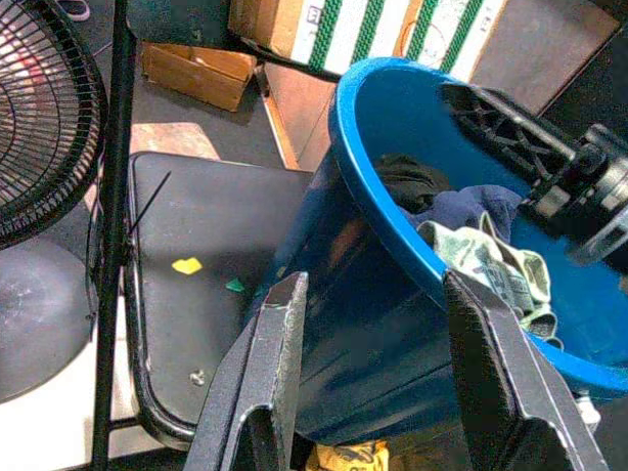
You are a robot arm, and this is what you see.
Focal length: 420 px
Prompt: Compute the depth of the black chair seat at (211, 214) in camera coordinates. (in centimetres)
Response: I'd estimate 56cm.

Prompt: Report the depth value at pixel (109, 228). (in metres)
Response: Estimated at 0.46m.

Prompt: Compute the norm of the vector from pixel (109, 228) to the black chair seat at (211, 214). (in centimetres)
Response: About 13cm.

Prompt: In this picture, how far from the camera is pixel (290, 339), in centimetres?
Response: Close to 8cm.

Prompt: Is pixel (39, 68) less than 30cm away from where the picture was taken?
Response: No.

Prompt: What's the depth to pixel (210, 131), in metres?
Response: It's roughly 1.23m from the lens.

